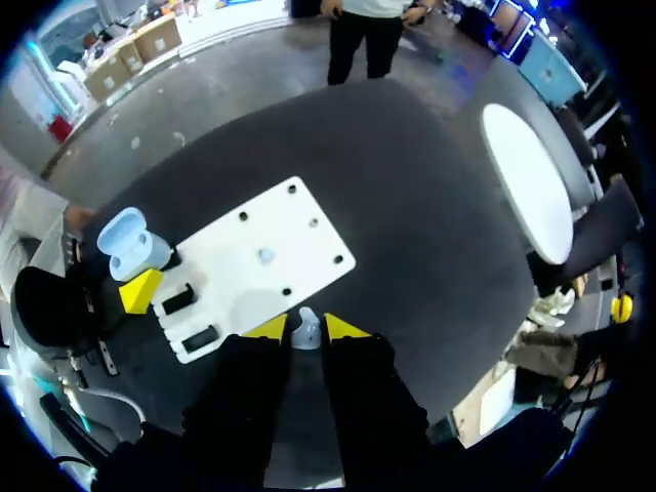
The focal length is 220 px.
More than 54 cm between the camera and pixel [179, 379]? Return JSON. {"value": false}
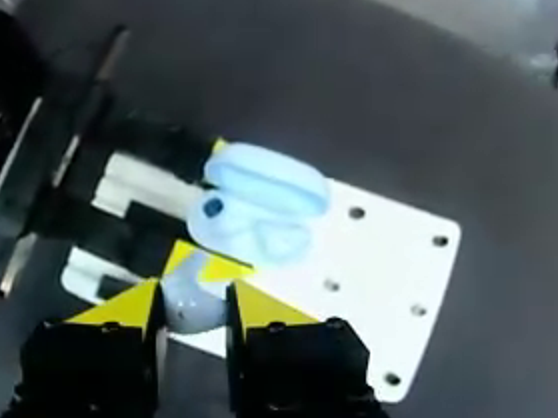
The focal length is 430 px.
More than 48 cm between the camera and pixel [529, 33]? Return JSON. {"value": true}
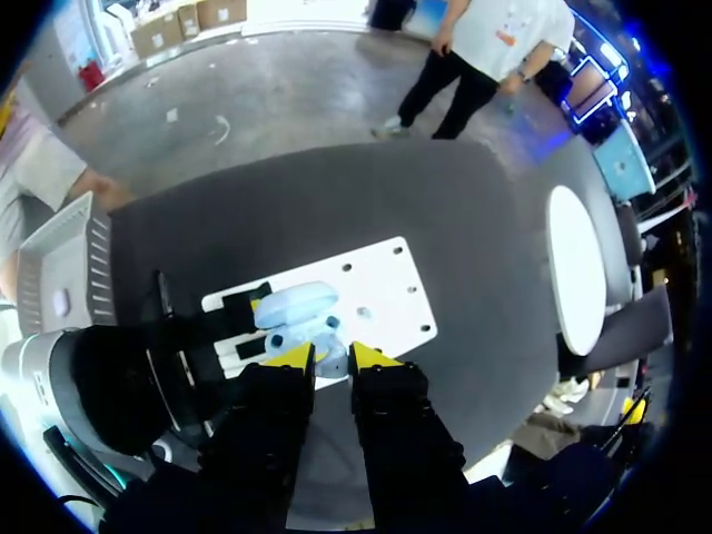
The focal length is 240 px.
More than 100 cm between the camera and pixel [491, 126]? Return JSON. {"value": true}
